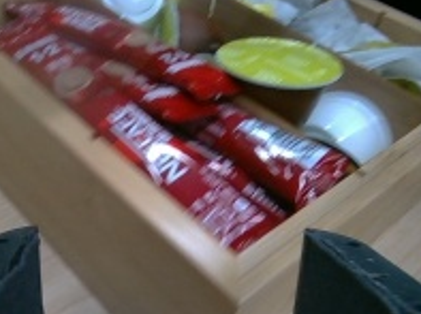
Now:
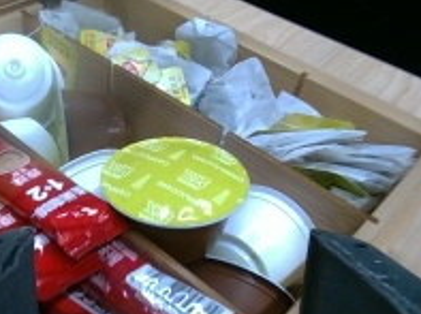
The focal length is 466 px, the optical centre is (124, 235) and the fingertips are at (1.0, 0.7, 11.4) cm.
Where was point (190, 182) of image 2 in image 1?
[292, 62]
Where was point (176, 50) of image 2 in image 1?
out of view
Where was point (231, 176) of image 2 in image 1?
[327, 62]
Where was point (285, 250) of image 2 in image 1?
[361, 142]
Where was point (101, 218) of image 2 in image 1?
[220, 80]
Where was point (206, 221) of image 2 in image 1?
[309, 85]
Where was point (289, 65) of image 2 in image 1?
[369, 5]
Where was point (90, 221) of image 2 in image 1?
[212, 79]
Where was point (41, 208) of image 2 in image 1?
[172, 67]
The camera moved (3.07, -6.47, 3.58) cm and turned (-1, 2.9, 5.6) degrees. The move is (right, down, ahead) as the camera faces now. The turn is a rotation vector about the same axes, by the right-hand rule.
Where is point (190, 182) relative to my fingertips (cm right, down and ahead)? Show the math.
Match in image 1: (292, 62)
Lens distortion: small
Without the rotation = (292, 62) rotated by (1, -2.9, -5.6) degrees = (249, 41)
Disparity in y = 41 - 182 = -141 px
Pixels from centre = 41 - 235 = -194 px
Depth = (focal length * move down - pixels from centre * move ahead) / disparity = (466 * (-6.47) - (-194) * 3.58) / (-141) = (-3015.02 - (-694.52)) / (-141) = -2320.5 / (-141) = 16.5 cm
Right of the camera = (x - centre x) * depth / focal length = (190 - 124) * 16.5 / 466 = 2.3 cm
Down from the camera = (y - centre y) * depth / focal length = (182 - 235) * 16.5 / 466 = -1.9 cm
From the fingertips = (right, down, depth) - fingertips = (2.3, -1.9, 16.5) - (1.0, 0.7, 11.4) = (1.3, -2.6, 5.1) cm
If I closed now, would that point be between the fingertips? no
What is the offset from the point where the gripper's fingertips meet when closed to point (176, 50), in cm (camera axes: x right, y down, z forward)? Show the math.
Match in image 1: out of view, so can't triangulate
Depth by eye: about 26.1 cm
Right of the camera = (x - centre x) * depth / focal length = (176 - 124) * 26.1 / 466 = 2.9 cm
Down from the camera = (y - centre y) * depth / focal length = (50 - 235) * 26.1 / 466 = -10.4 cm
From the fingertips = (right, down, depth) - fingertips = (2.9, -10.4, 26.1) - (1.0, 0.7, 11.4) = (1.9, -11.1, 14.7) cm
If I closed now, would that point be between the fingertips? no
